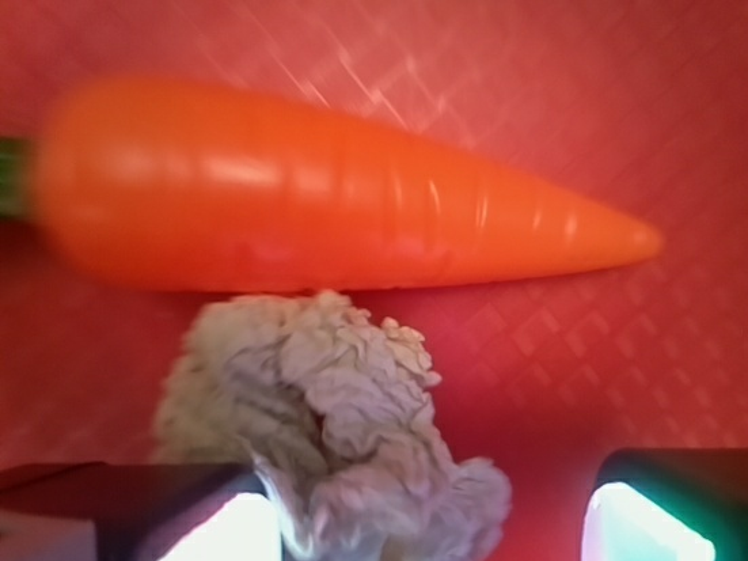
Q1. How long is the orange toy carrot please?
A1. 0.098 metres

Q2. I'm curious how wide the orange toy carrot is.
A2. 0.024 metres

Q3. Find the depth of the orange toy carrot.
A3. 0.053 metres

